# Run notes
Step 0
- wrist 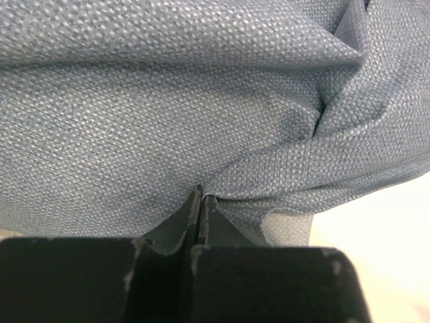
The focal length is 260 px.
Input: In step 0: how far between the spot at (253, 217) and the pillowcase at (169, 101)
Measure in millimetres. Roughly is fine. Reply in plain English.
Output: Close to 76 mm.
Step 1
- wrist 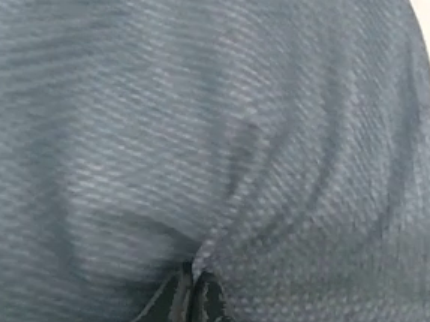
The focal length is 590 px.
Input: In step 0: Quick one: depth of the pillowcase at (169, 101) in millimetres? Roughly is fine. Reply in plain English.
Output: The camera is 132 mm from the pillowcase at (169, 101).
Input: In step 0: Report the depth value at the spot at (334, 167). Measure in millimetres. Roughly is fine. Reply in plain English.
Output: The spot at (334, 167) sits about 141 mm away.
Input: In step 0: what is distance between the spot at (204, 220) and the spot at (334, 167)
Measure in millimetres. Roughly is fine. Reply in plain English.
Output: 82 mm or so.
